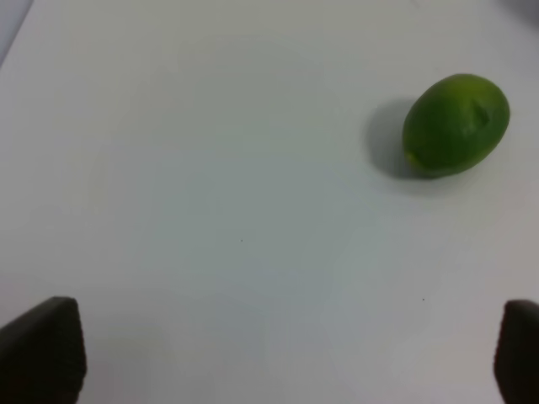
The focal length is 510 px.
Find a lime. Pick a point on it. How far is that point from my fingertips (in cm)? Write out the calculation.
Where the fingertips would meet: pixel (288, 329), depth ≈ 12.4 cm
Lime: pixel (456, 124), depth ≈ 35.9 cm
Forward = object depth - fingertip depth = 35.9 - 12.4 = 23.5 cm
Right of the fingertips ≈ 12.3 cm
Down from the fingertips ≈ -8.7 cm
Straight-line distance = √(forward² + right² + down²) = √(23.5² + 12.3² + (-8.7)²) = 27.9 cm
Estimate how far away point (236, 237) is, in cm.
38.6
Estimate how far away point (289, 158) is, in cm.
42.1
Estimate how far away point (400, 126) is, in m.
0.44
